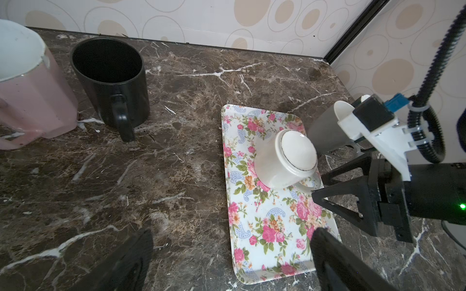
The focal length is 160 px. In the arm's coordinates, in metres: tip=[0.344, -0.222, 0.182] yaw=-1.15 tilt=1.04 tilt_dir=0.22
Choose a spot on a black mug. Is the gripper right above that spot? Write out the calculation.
Black mug: pixel (107, 64)
Going straight down, the gripper lands at: (190, 246)
Offset right in the picture ≈ -0.160 m
Offset up in the picture ≈ 0.224 m
Picture right, in the arm's axes = (cos(yaw), sin(yaw)) = (cos(-1.15), sin(-1.15)) = (0.408, -0.913)
Picture up, in the arm's axes = (-sin(yaw), cos(yaw)) = (0.913, 0.408)
Move = offset right · picture right + offset up · picture up = -0.160 · (0.408, -0.913) + 0.224 · (0.913, 0.408) = (0.139, 0.237) m
Goal = tip + move = (0.344, -0.222) + (0.139, 0.237) = (0.483, 0.015) m
Distance to move = √(0.139² + 0.237²) = 0.275 m
Lined up (within 0.02 m)? 0.275 ≥ 0.02, so no
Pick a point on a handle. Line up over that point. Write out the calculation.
Handle: pixel (118, 104)
Going straight down, the gripper lands at: (190, 246)
Offset right in the picture ≈ -0.118 m
Offset up in the picture ≈ 0.144 m
Picture right, in the arm's axes = (cos(yaw), sin(yaw)) = (cos(-1.15), sin(-1.15)) = (0.408, -0.913)
Picture up, in the arm's axes = (-sin(yaw), cos(yaw)) = (0.913, 0.408)
Move = offset right · picture right + offset up · picture up = -0.118 · (0.408, -0.913) + 0.144 · (0.913, 0.408) = (0.083, 0.166) m
Goal = tip + move = (0.344, -0.222) + (0.083, 0.166) = (0.427, -0.056) m
Distance to move = √(0.083² + 0.166²) = 0.186 m
Lined up already (within 0.02 m)? 0.186 ≥ 0.02, so no
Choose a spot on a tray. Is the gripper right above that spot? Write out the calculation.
Tray: pixel (275, 218)
Going straight down, the gripper lands at: (190, 246)
Offset right in the picture ≈ 0.143 m
Offset up in the picture ≈ 0.039 m
Picture right, in the arm's axes = (cos(yaw), sin(yaw)) = (cos(-1.15), sin(-1.15)) = (0.408, -0.913)
Picture up, in the arm's axes = (-sin(yaw), cos(yaw)) = (0.913, 0.408)
Move = offset right · picture right + offset up · picture up = 0.143 · (0.408, -0.913) + 0.039 · (0.913, 0.408) = (0.094, -0.115) m
Goal = tip + move = (0.344, -0.222) + (0.094, -0.115) = (0.438, -0.337) m
Distance to move = √(0.094² + (-0.115)²) = 0.149 m
Lined up (within 0.02 m)? 0.149 ≥ 0.02, so no
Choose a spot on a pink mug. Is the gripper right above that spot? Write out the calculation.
Pink mug: pixel (37, 99)
Going straight down, the gripper lands at: (190, 246)
Offset right in the picture ≈ -0.189 m
Offset up in the picture ≈ 0.126 m
Picture right, in the arm's axes = (cos(yaw), sin(yaw)) = (cos(-1.15), sin(-1.15)) = (0.408, -0.913)
Picture up, in the arm's axes = (-sin(yaw), cos(yaw)) = (0.913, 0.408)
Move = offset right · picture right + offset up · picture up = -0.189 · (0.408, -0.913) + 0.126 · (0.913, 0.408) = (0.038, 0.224) m
Goal = tip + move = (0.344, -0.222) + (0.038, 0.224) = (0.382, 0.002) m
Distance to move = √(0.038² + 0.224²) = 0.227 m
Lined up (within 0.02 m)? 0.227 ≥ 0.02, so no
